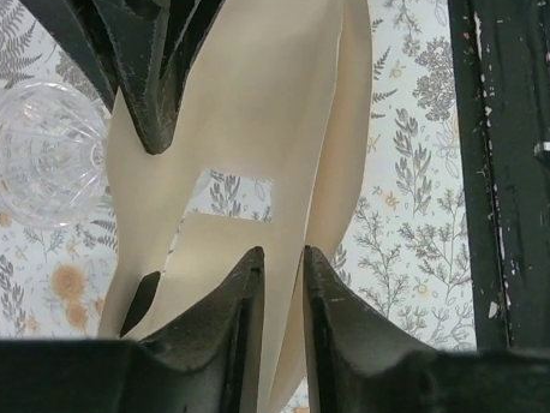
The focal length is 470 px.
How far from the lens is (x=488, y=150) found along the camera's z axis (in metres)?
0.452

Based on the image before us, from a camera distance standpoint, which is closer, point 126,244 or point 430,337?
point 126,244

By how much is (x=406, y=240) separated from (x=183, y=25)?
388 mm

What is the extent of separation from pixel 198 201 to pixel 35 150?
207mm

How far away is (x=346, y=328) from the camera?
0.274 ft

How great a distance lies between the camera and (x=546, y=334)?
0.446 meters

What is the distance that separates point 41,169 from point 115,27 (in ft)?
0.891

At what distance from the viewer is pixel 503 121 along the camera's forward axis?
0.443m

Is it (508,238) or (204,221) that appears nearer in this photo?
(204,221)

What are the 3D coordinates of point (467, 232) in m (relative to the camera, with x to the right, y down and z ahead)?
(0.193, 0.026, 0.465)

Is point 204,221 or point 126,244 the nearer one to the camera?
point 126,244

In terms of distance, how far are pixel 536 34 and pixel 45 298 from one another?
0.621 meters

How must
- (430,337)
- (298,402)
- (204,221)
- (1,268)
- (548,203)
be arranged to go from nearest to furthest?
(204,221) → (548,203) → (430,337) → (298,402) → (1,268)

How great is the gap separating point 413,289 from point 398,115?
17.8 centimetres

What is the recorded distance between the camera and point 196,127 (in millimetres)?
204

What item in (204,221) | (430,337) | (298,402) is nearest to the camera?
(204,221)

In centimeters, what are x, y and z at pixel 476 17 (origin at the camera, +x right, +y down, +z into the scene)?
(19.4, -18.3, 44.2)

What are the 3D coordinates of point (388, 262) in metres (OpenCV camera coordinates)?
(0.117, 0.057, 0.484)

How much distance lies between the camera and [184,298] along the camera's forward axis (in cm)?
19.2

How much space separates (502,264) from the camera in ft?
1.489

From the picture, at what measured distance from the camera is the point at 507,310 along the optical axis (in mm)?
455

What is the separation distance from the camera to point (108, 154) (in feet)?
0.457

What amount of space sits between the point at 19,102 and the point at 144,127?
23.8 centimetres
